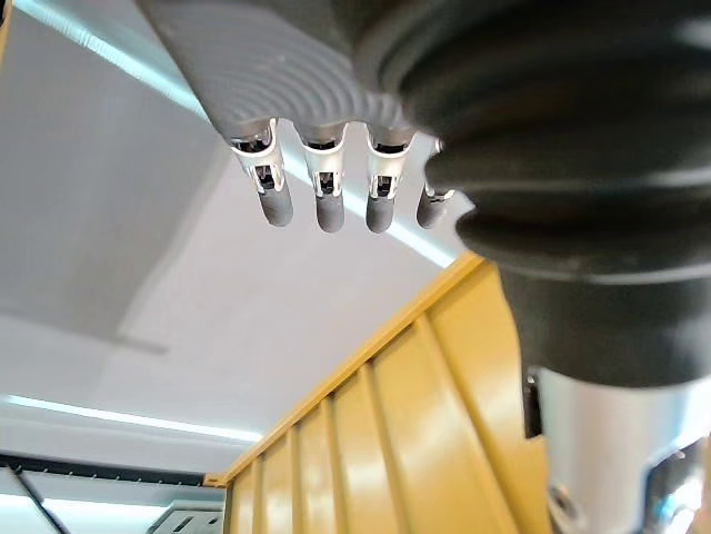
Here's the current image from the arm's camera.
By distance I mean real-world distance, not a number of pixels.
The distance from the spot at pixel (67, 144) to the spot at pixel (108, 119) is 4 inches.
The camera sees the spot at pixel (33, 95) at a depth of 23 inches.
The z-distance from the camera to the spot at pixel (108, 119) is 25 inches.
